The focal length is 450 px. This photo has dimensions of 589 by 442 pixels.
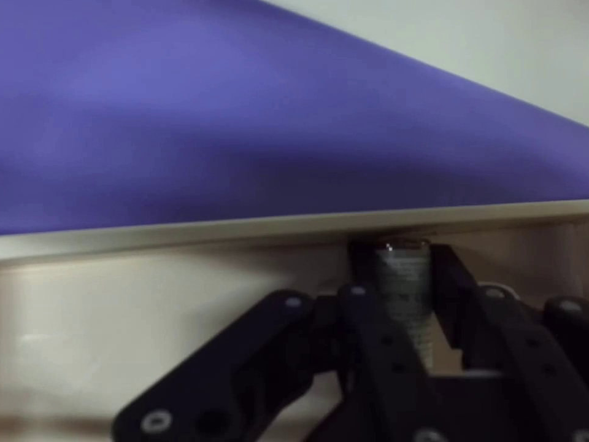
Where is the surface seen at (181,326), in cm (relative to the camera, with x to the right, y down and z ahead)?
(-3.7, 3.5, 15.0)

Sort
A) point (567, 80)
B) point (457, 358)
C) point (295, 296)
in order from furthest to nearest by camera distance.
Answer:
1. point (567, 80)
2. point (457, 358)
3. point (295, 296)

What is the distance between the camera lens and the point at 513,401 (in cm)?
8.6

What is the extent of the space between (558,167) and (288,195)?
14.3 cm

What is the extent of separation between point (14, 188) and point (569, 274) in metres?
0.233

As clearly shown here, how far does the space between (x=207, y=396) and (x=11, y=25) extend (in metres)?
0.134

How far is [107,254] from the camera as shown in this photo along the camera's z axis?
0.135 m

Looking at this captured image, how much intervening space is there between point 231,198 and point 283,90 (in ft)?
0.154

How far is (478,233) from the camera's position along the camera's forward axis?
19.4cm

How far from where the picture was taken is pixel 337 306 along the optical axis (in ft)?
0.402

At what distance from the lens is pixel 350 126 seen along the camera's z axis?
18.2 cm

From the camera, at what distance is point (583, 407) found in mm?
73

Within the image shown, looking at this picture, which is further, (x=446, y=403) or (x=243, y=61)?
(x=243, y=61)

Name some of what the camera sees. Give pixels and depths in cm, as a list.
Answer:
- small labelled vial (405, 279): 15.0 cm

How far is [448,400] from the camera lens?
0.284 ft

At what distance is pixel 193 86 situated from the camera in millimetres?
164

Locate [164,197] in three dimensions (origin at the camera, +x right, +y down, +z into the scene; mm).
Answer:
(-44, -8, 157)

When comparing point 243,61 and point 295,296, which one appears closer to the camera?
point 295,296
